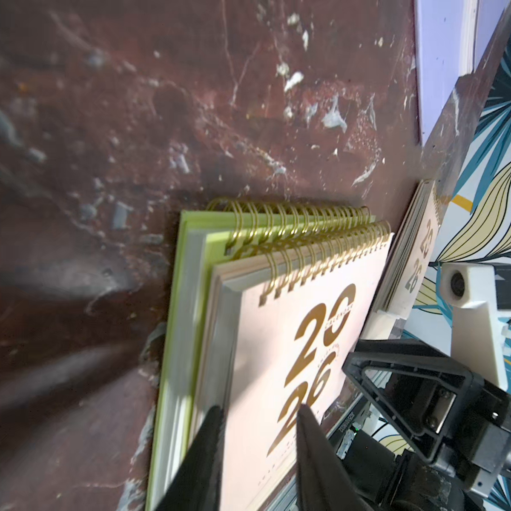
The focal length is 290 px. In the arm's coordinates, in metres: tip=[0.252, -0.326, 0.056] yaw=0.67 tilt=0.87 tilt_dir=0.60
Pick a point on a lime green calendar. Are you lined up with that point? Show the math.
Lime green calendar: at (170, 354)
Going straight down, the gripper lands at: (241, 400)
Offset right in the image ~ -0.009 m
Offset up in the image ~ 0.011 m
Image right, in the arm's axes = (cos(yaw), sin(yaw)) = (cos(0.67), sin(0.67)) = (0.784, 0.621)
Image up, in the arm's axes = (-sin(yaw), cos(yaw)) = (-0.621, 0.784)
Move = offset right * image right + offset up * image up = -0.009 * (0.784, 0.621) + 0.011 * (-0.621, 0.784) = (-0.014, 0.003) m
New position = tip + move = (0.252, -0.326) + (-0.014, 0.003) = (0.238, -0.323) m
Length of the move = sqrt((-0.014)**2 + 0.003**2) = 0.014 m
Lined up (within 0.02 m)? 0.014 < 0.02, so yes
